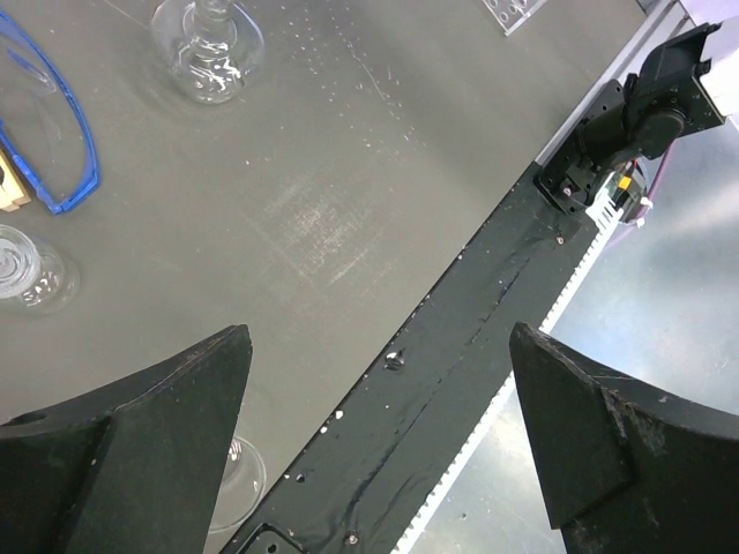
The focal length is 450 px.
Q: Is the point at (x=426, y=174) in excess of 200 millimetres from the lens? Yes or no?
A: Yes
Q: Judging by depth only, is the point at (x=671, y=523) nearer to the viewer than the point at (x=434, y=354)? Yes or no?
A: Yes
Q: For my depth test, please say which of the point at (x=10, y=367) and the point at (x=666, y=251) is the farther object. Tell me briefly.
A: The point at (x=666, y=251), it's more distant.
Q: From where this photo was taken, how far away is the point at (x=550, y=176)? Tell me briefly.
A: Roughly 488 millimetres from the viewpoint.
